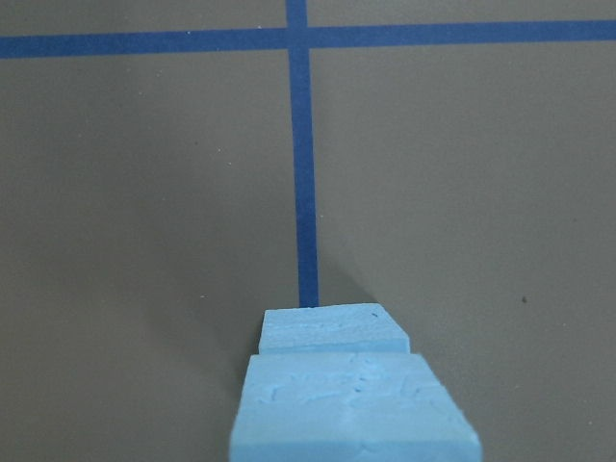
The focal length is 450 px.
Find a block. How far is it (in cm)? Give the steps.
Location: (362, 326)
Edge pixels: (261, 329), (399, 327)
Size in pixels = √((399 − 261)² + (329 − 327)²) = 138 px
Physical size ≈ 5.9 cm
Distance = focal length × physical size ÷ size in pixels = 450 × 5.9 ÷ 138 = 19.2 cm
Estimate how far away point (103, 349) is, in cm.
22.1
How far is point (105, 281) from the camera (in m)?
0.218
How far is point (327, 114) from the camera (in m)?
0.215
